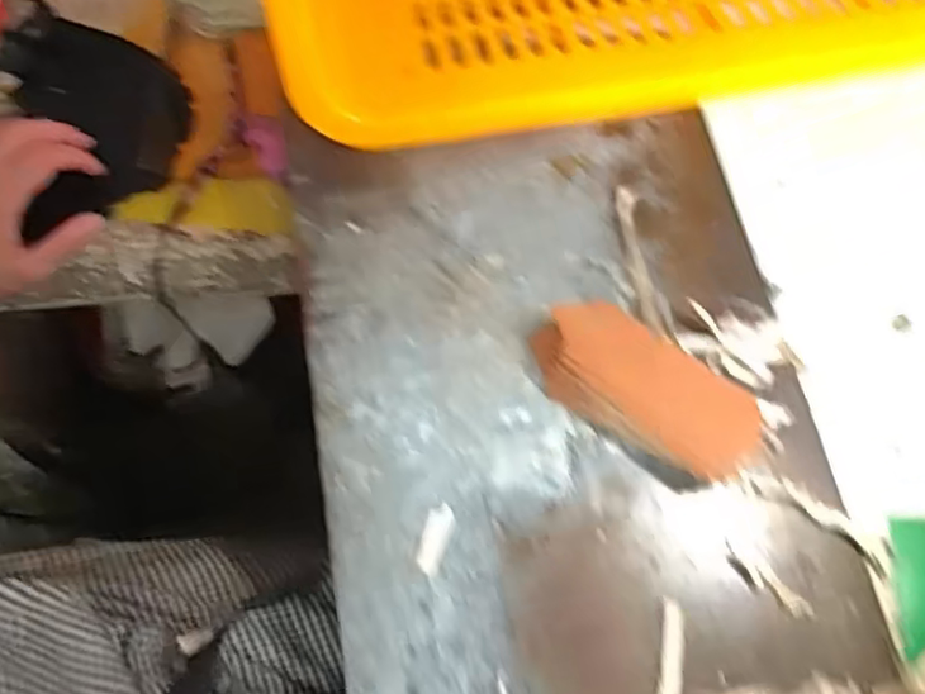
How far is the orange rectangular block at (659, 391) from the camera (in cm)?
38.5
